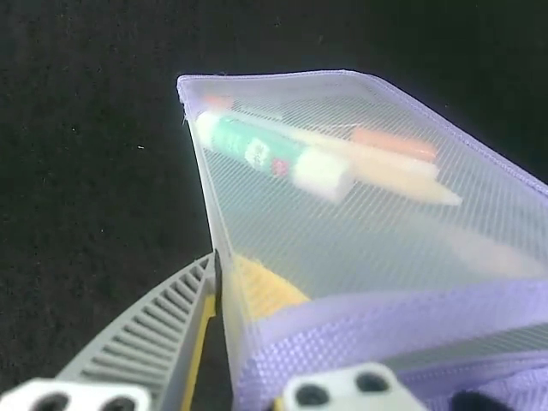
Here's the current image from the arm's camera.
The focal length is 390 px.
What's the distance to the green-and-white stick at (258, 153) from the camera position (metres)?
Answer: 0.22
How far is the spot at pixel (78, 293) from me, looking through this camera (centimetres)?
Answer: 26
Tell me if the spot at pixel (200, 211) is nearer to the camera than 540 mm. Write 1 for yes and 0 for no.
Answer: 1
